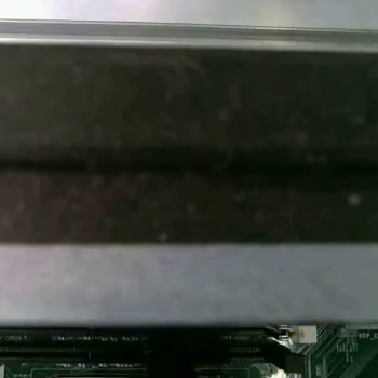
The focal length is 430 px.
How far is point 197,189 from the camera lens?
0.031m

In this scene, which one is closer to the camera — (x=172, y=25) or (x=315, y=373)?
(x=315, y=373)

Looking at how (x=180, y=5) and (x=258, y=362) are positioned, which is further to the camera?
(x=180, y=5)

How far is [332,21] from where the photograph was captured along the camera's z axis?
9.07 inches

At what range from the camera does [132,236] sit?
0.095 ft

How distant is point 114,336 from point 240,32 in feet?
0.525

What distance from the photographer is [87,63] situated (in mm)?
30

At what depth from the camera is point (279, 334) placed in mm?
168

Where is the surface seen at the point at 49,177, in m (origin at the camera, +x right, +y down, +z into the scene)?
(-0.010, -0.001, 0.030)

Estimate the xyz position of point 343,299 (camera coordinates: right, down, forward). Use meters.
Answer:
(0.010, 0.007, 0.030)

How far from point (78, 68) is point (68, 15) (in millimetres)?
204

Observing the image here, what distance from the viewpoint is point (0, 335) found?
160 mm

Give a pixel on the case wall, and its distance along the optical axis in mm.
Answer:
[140,137], 30 mm

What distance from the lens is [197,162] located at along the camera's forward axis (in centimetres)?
3.1

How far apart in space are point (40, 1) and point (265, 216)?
0.714 ft

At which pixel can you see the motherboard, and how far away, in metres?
(356,376), 0.181 metres

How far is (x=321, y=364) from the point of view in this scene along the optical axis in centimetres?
17.9

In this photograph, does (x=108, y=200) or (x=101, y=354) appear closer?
(x=108, y=200)

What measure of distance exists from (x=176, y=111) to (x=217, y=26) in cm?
20.7
